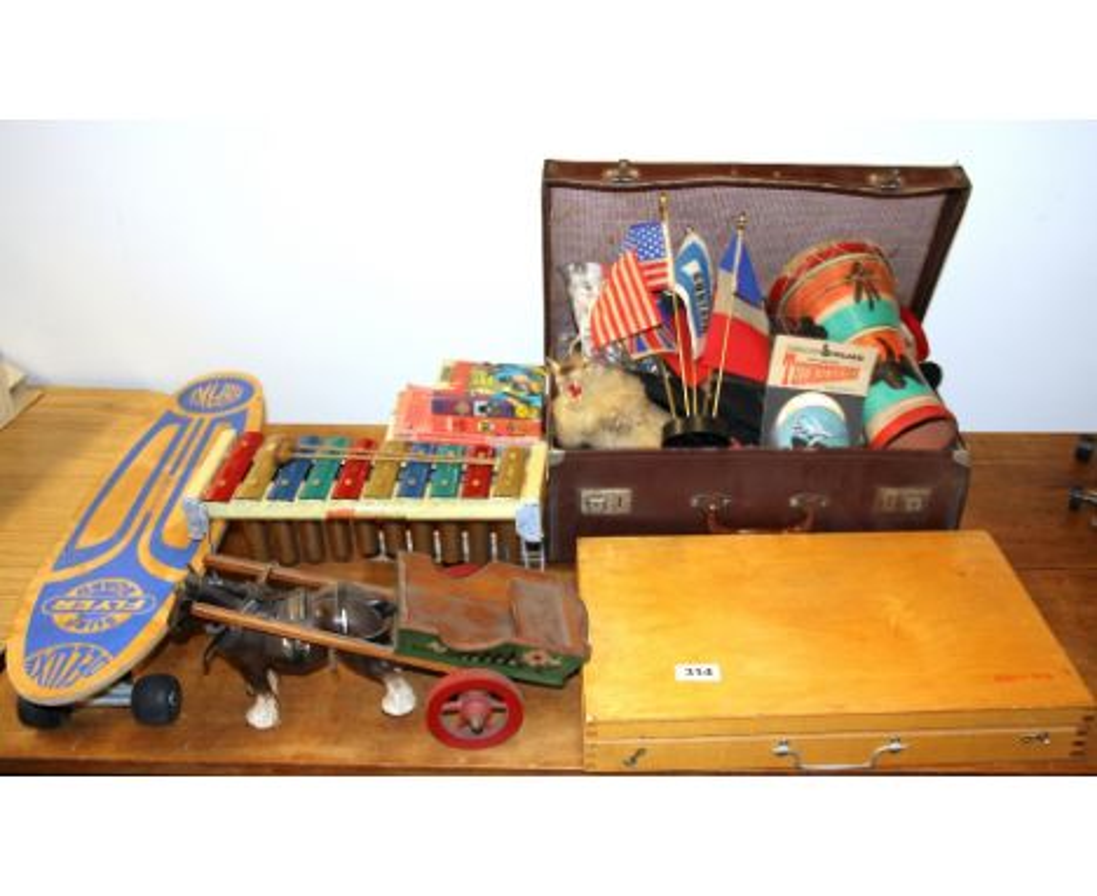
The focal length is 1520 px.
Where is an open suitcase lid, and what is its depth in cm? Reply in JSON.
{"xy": [767, 207], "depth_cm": 183.1}
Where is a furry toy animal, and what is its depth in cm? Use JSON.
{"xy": [603, 406], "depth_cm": 174.8}
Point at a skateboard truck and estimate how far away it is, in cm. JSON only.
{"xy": [118, 695], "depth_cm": 163.6}
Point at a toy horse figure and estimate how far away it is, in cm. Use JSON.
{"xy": [296, 653], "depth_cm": 158.7}
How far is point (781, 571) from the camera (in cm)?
168.6
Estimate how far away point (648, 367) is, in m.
1.84
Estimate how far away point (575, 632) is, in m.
1.59
